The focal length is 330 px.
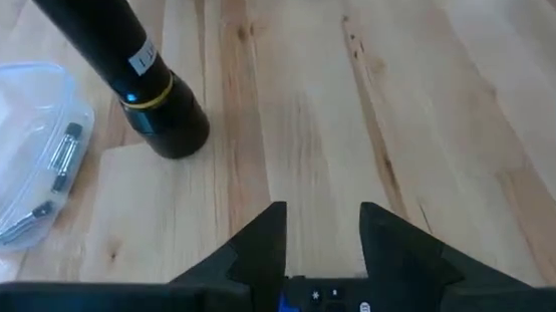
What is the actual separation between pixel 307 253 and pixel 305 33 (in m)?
0.20

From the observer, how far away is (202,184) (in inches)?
9.00

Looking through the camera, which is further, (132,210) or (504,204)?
(132,210)

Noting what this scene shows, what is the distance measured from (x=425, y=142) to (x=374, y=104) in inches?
1.85

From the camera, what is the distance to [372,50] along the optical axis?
27.1 cm

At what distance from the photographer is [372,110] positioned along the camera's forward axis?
0.780 feet

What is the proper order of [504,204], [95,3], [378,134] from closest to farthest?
[95,3] < [504,204] < [378,134]

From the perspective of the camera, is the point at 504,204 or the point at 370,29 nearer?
the point at 504,204

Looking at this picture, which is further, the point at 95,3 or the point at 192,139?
the point at 192,139

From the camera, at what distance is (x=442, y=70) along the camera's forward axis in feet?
0.81

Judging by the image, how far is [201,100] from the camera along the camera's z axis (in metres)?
0.27

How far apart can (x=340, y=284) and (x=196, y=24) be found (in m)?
0.28

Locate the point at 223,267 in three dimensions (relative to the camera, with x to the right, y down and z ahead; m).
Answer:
(-0.011, 0.022, 0.064)

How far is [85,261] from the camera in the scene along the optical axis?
21.2cm

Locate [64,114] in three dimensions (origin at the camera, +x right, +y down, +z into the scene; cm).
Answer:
(-18.4, -3.6, 28.8)

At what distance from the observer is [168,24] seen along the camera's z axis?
33.1 cm

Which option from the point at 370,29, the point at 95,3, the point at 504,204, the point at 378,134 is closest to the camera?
the point at 95,3

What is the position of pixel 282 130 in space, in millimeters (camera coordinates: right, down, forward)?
(4, -18, 241)

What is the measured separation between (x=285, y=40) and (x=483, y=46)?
0.16 m

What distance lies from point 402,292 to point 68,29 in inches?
6.48

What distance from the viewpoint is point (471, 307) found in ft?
0.16

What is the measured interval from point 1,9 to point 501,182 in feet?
1.72

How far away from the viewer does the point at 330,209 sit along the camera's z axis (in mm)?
202
